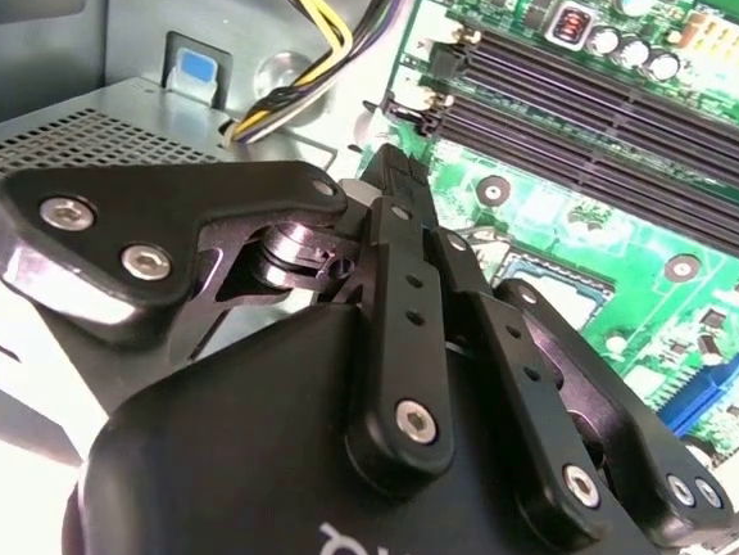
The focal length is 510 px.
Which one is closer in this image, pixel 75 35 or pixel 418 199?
pixel 418 199

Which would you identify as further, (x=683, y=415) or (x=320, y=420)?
(x=683, y=415)

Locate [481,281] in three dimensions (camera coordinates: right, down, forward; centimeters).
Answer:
(2.8, 0.1, 12.7)

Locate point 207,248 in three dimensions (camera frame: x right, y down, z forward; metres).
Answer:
(-0.030, -0.005, 0.093)

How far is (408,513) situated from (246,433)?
0.023 m

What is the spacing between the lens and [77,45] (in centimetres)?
18.7

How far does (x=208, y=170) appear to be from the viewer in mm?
98

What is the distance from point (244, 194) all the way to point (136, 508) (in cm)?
6.2

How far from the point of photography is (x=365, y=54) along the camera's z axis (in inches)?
6.34

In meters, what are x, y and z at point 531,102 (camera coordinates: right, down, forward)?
(0.052, -0.056, 0.164)

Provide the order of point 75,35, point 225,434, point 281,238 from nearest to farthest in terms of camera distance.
1. point 225,434
2. point 281,238
3. point 75,35

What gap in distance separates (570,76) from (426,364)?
120mm

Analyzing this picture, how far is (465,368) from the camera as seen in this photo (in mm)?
98

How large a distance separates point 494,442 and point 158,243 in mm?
62

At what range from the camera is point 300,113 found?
0.194 metres

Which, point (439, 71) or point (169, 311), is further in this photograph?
point (439, 71)

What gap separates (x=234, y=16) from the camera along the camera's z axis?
18.0cm

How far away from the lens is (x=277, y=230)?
11.4 cm

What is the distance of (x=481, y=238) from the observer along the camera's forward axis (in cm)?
19.5

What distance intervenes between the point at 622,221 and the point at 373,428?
0.507ft

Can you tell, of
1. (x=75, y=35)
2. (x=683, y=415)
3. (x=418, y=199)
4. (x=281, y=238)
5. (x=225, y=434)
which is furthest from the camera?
(x=683, y=415)

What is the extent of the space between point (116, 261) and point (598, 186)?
6.14 inches

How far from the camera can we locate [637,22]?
0.150 m
